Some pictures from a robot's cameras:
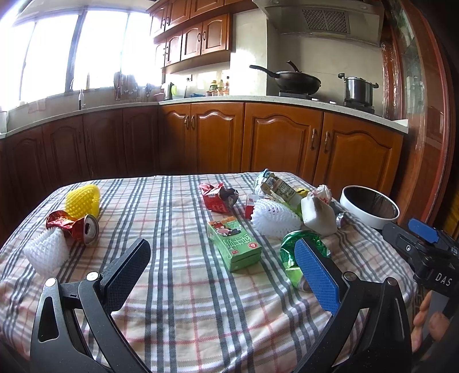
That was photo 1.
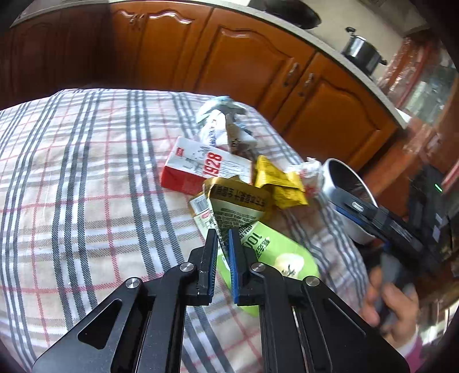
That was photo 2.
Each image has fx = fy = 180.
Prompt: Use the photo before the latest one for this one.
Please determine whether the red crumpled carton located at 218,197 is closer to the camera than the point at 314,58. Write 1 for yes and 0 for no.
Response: 1

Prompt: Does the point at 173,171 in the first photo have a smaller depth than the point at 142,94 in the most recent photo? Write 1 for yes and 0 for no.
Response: 0

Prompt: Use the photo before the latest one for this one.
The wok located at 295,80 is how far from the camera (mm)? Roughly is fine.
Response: 861

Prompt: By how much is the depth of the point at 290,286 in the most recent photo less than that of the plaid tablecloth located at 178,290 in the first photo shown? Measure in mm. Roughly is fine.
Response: 117

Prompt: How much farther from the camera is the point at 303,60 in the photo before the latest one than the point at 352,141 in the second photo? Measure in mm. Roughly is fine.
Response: 476

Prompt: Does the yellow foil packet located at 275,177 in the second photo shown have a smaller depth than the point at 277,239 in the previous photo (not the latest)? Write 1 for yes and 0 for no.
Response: 1

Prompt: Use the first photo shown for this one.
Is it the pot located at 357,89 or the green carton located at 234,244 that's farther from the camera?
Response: pot

